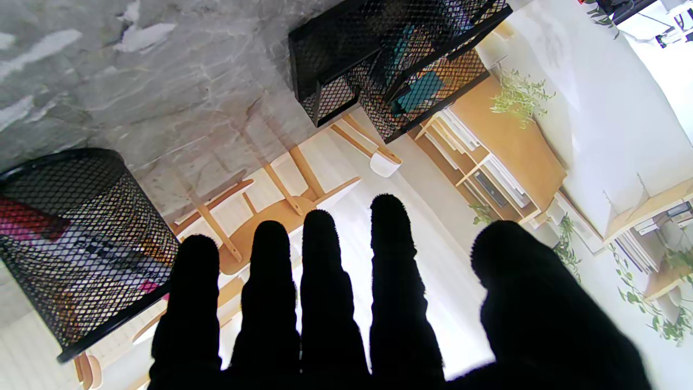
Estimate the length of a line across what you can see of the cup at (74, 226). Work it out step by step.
Real size ~ 9.9 cm
Edge pixels: (35, 159), (129, 319)
Apparent size = sqrt((129 - 35)**2 + (319 - 159)**2) = 186 px
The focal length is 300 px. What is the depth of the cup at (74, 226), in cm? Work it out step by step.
Depth = focal length * real size / apparent size = 300 * 9.9 / 186 = 16.0 cm
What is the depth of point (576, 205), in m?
0.588
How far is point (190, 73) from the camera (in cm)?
17.2
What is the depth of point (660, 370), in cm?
50.6
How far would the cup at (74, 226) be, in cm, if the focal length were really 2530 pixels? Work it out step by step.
Depth = focal length * real size / apparent size = 2530 * 9.9 / 186 = 134.7 cm
